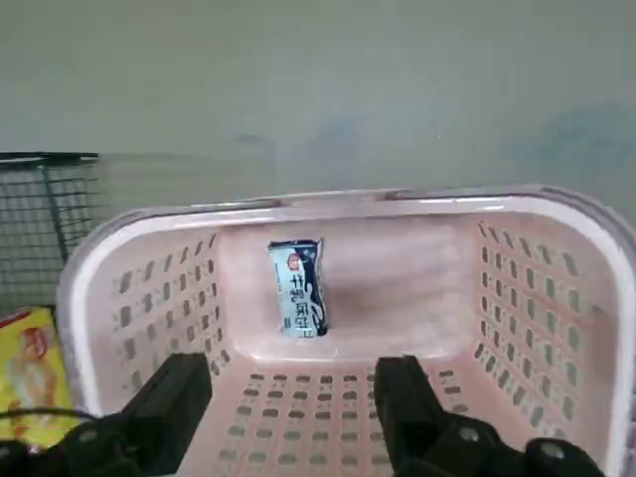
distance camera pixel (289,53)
about 13.0 inches

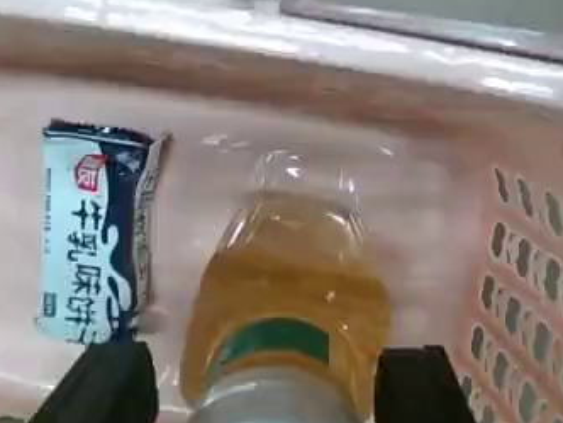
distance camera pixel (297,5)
about 4.3 inches

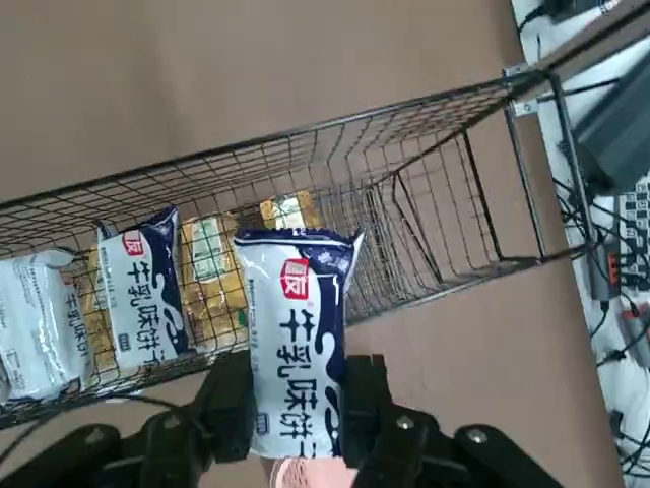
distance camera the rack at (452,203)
about 24.9 inches

